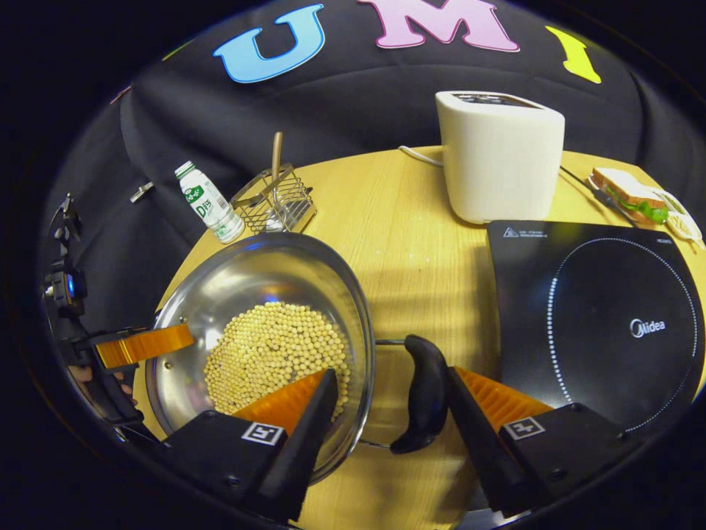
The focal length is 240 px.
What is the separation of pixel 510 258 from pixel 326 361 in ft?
0.623

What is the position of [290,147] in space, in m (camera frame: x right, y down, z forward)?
(-0.202, -0.397, 0.616)

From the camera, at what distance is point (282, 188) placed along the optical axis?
32.8 cm

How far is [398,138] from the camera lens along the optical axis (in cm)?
56.3

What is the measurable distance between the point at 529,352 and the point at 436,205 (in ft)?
0.845

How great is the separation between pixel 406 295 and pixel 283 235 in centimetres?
13.9

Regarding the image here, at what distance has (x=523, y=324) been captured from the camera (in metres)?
0.124

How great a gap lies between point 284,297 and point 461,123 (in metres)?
0.272

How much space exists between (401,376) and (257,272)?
7.62 inches

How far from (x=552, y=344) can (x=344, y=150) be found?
2.289 feet

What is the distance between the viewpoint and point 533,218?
215mm

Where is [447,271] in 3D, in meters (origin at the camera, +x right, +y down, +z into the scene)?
(0.097, 0.008, 0.231)

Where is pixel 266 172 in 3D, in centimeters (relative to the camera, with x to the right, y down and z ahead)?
(-14.6, -17.0, 34.4)

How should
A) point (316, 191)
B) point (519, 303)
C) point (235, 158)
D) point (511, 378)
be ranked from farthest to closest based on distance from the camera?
point (235, 158), point (316, 191), point (519, 303), point (511, 378)

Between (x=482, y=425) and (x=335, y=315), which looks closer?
(x=482, y=425)

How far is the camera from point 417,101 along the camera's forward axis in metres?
0.452

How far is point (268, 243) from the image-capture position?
0.236m

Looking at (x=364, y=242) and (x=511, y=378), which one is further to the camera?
(x=364, y=242)

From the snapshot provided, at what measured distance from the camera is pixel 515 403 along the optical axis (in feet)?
0.236

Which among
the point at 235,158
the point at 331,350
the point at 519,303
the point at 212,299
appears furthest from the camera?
the point at 235,158

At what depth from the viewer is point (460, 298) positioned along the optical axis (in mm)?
206

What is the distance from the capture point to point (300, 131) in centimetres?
58.2

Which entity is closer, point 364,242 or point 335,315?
point 335,315
